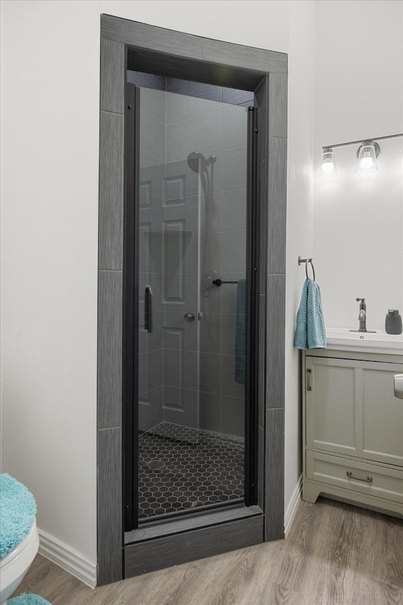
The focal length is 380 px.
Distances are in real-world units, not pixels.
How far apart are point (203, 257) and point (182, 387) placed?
668 mm

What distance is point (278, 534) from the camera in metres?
1.74

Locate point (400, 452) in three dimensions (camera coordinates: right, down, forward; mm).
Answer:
(974, 731, 1843)

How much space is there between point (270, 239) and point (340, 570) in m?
1.42

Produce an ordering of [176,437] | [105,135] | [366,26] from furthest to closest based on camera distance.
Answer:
[366,26]
[176,437]
[105,135]

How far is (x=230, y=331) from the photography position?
1838mm

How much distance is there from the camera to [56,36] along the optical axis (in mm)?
1445

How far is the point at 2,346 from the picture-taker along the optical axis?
1645mm

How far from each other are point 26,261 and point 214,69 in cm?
113

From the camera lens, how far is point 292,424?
193 cm

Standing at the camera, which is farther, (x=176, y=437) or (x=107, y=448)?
(x=176, y=437)

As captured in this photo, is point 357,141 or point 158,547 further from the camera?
point 357,141

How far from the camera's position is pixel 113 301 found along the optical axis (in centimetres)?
144

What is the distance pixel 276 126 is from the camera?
1672 mm

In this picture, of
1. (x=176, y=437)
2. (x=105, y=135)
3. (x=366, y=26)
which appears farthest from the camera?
(x=366, y=26)

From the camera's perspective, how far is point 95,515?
4.75 ft

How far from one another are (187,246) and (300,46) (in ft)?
3.76

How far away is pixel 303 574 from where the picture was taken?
5.03 ft

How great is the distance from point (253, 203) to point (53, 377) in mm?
1151

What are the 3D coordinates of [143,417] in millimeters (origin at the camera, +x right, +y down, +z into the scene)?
(-270, 533, 1748)

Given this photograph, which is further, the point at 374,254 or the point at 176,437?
the point at 374,254

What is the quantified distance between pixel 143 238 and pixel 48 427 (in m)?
0.89

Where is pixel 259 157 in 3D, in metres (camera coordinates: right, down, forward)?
(0.26, -0.66, 1.73)
